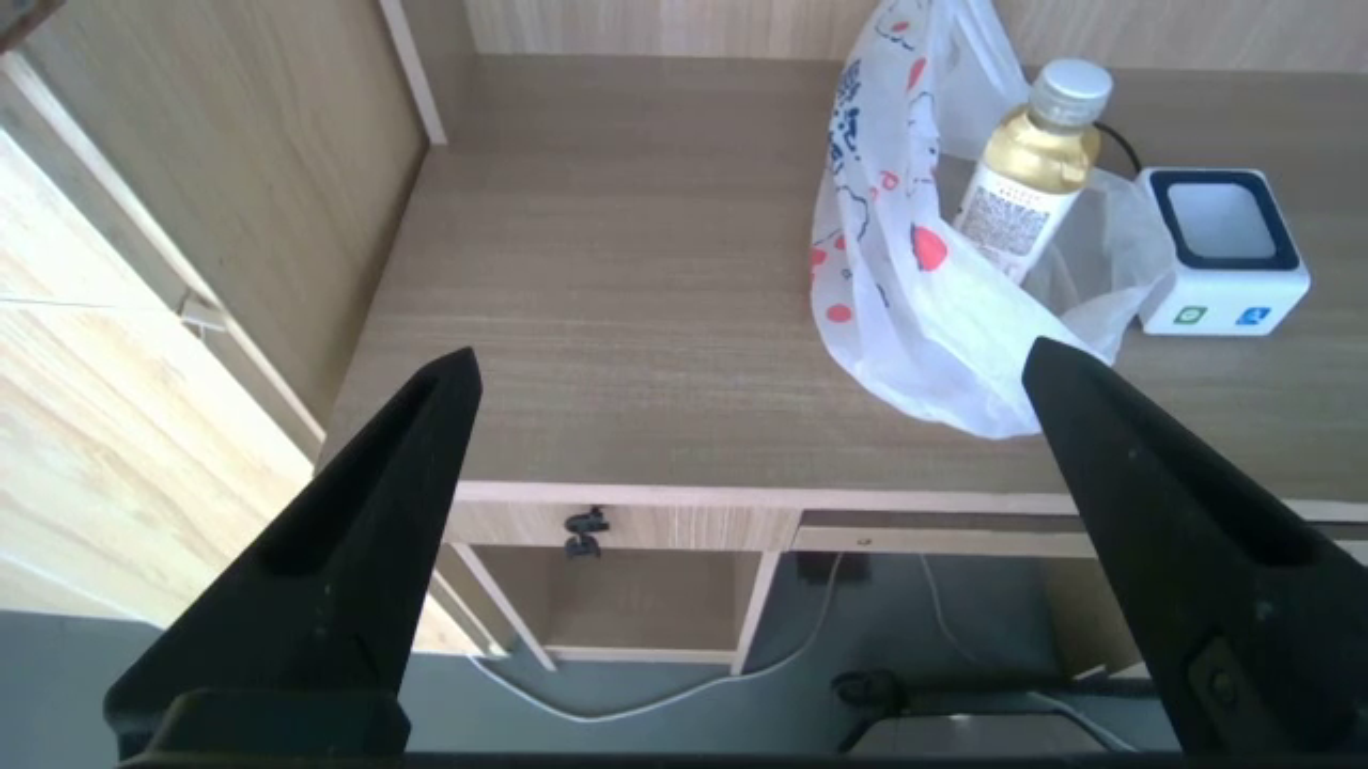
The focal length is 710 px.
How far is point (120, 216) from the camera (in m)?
0.336
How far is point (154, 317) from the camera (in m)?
0.378
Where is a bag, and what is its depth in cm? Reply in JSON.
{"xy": [928, 321], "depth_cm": 43.6}
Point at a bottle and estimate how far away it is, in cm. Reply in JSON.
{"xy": [1029, 182], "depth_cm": 41.7}
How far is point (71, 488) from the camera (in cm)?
60.1
